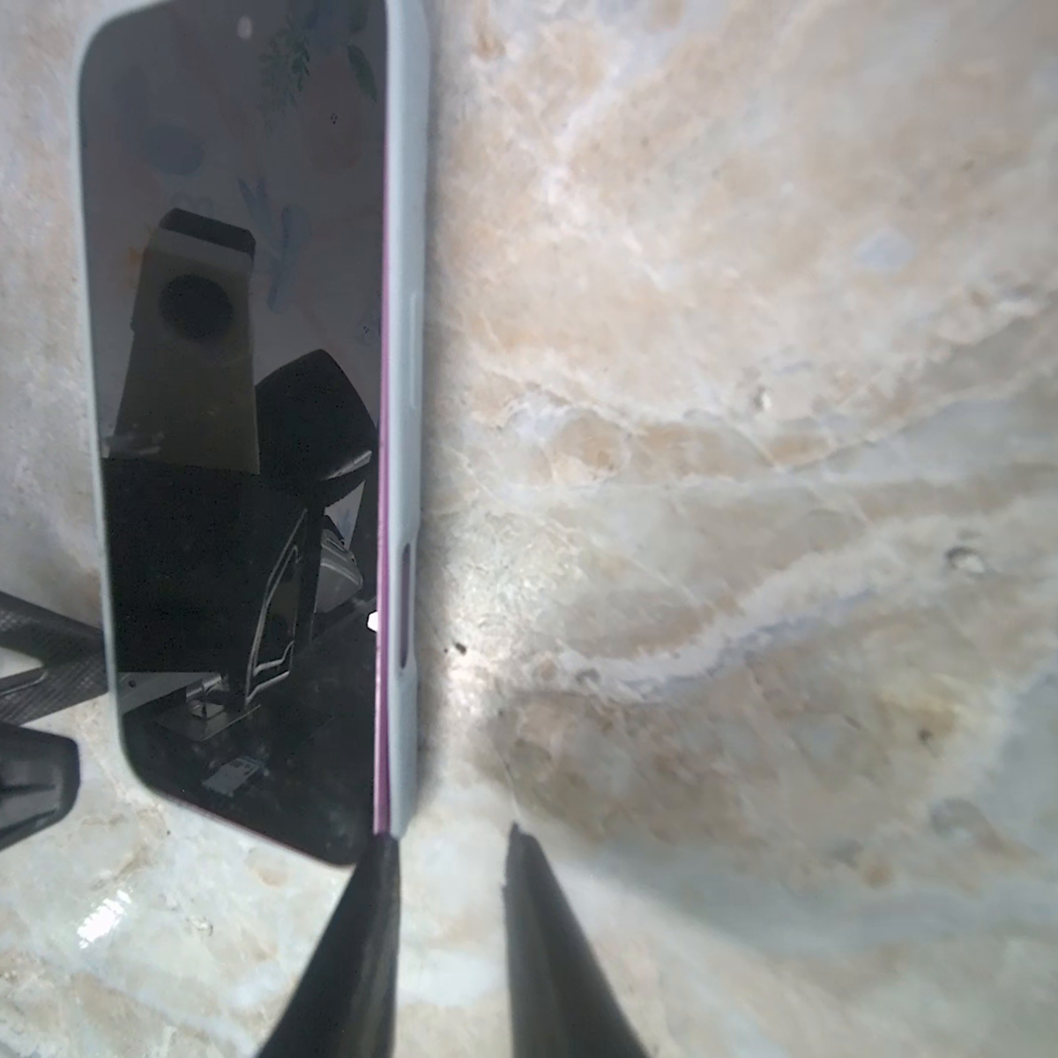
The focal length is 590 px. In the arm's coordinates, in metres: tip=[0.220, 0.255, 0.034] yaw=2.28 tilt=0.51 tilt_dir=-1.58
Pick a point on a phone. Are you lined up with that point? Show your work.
Phone: pixel (237, 367)
Where the gripper would land: (489, 794)
Gap right in the picture ≈ -0.048 m
Gap up in the picture ≈ 0.076 m
Picture right, in the arm's axes = (cos(yaw), sin(yaw)) = (cos(2.28), sin(2.28)) = (-0.651, 0.759)
Picture up, in the arm's axes = (-sin(yaw), cos(yaw)) = (-0.759, -0.651)
Move = gap right × picture right + gap up × picture up = -0.048 × (-0.651, 0.759) + 0.076 × (-0.759, -0.651) = (-0.026, -0.086) m
New position = tip + move = (0.220, 0.255) + (-0.026, -0.086) = (0.194, 0.169) m
Distance to move = √((-0.026)² + (-0.086)²) = 0.090 m
Lined up (within 0.02 m)? 0.090 ≥ 0.02, so no
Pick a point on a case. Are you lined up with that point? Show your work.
Case: pixel (409, 274)
Where the gripper would land: (489, 794)
Gap right in the picture ≈ -0.013 m
Gap up in the picture ≈ 0.090 m
Picture right, in the arm's axes = (cos(yaw), sin(yaw)) = (cos(2.28), sin(2.28)) = (-0.651, 0.759)
Picture up, in the arm's axes = (-sin(yaw), cos(yaw)) = (-0.759, -0.651)
Move = gap right × picture right + gap up × picture up = -0.013 × (-0.651, 0.759) + 0.090 × (-0.759, -0.651) = (-0.060, -0.068) m
New position = tip + move = (0.220, 0.255) + (-0.060, -0.068) = (0.160, 0.187) m
Distance to move = √((-0.060)² + (-0.068)²) = 0.091 m
Lined up (within 0.02 m)? 0.091 ≥ 0.02, so no
